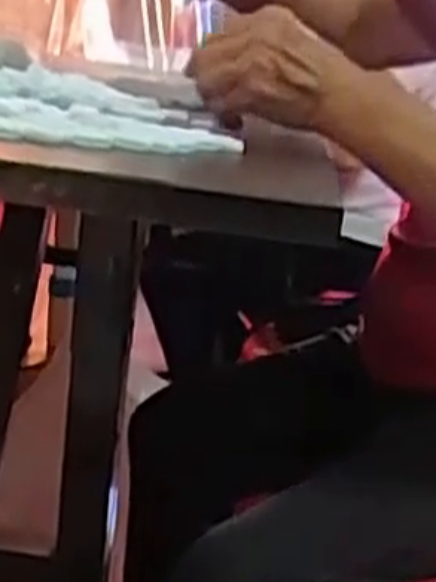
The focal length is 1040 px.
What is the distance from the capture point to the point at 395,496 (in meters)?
0.827

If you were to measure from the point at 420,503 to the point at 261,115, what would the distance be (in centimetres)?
32.6

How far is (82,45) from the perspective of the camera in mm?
2590

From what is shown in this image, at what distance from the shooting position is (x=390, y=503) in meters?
0.821

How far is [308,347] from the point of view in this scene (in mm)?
1066

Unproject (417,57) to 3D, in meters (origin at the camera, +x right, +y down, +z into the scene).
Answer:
(0.195, -0.225, 1.071)

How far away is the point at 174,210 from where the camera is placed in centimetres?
46.3

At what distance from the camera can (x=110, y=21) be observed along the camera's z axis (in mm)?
2661

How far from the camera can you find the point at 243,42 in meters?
0.796

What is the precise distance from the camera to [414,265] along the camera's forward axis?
872 millimetres

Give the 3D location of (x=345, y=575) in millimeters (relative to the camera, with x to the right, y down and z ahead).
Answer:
(97, 214, 768)

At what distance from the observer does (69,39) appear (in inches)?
102.47

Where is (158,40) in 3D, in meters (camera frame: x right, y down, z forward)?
(-0.147, -0.608, 2.704)
